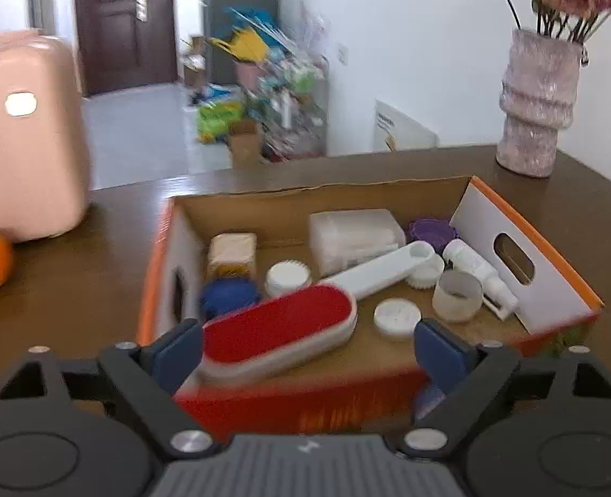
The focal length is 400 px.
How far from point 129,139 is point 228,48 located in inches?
42.82

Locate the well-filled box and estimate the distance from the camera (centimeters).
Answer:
(560, 282), 28.9 centimeters

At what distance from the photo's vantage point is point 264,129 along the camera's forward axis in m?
2.291

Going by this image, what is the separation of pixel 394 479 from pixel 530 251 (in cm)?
34.0

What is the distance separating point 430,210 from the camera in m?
0.430

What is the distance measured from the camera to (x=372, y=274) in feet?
1.134

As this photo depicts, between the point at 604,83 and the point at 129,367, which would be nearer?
the point at 129,367

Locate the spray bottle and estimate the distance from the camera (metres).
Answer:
(477,268), 0.354 metres

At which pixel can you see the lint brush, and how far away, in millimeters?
(281, 338), 285 millimeters

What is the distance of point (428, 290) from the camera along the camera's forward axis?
36.8 cm

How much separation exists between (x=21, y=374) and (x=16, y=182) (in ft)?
1.291

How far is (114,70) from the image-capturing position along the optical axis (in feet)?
12.683

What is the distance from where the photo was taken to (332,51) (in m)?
1.861

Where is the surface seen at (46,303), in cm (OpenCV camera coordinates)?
(-25.8, 5.9, 33.6)

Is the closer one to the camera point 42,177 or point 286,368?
point 286,368

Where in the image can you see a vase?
[536, 110]

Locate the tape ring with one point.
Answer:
(457,295)

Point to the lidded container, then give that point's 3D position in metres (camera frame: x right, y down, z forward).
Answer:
(354, 236), at (0.045, -0.011, 0.370)

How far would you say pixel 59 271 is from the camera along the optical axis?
377 millimetres

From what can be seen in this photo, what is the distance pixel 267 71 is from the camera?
2.150 m

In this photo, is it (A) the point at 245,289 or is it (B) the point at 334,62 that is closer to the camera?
(A) the point at 245,289

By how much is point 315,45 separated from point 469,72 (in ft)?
4.227

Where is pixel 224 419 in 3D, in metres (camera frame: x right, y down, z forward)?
(-0.046, 0.098, 0.212)
